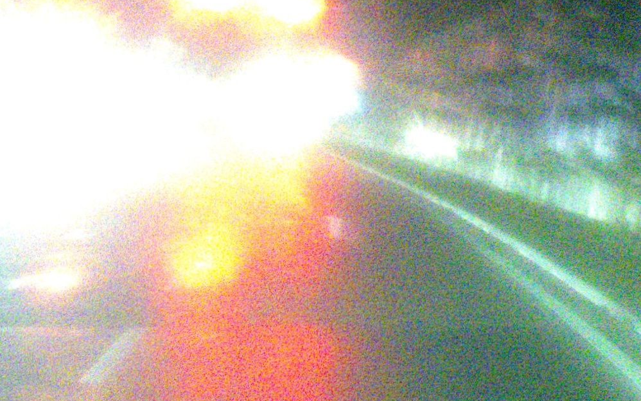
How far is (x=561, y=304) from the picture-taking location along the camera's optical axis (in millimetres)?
16385

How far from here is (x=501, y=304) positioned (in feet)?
53.9

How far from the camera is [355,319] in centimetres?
1510

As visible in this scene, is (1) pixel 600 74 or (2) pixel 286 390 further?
(1) pixel 600 74

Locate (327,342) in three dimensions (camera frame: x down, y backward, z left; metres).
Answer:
(0.88, -13.69, -0.04)

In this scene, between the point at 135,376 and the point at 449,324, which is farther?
the point at 449,324

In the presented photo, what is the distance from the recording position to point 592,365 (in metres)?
12.6

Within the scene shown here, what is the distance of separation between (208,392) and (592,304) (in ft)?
17.4

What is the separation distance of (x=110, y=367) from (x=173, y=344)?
1.16 meters

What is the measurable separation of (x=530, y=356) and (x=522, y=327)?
6.08 ft

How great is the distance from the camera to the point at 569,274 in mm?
19156

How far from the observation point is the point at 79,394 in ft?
37.2

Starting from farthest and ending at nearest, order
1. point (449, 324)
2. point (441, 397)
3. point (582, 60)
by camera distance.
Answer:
point (582, 60) > point (449, 324) > point (441, 397)

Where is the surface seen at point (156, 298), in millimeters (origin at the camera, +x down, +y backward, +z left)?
(743, -16914, 1256)

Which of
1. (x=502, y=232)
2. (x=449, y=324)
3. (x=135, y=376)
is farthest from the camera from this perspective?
(x=502, y=232)

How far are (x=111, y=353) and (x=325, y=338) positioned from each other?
1702 millimetres

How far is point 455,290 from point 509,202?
1148 centimetres

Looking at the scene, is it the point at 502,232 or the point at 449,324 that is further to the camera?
the point at 502,232

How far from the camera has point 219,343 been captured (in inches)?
546

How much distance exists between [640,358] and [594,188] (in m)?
13.2

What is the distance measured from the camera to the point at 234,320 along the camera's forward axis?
15.2m

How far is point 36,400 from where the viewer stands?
447 inches

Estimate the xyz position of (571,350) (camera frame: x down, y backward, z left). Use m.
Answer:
(0.92, -13.63, -1.56)
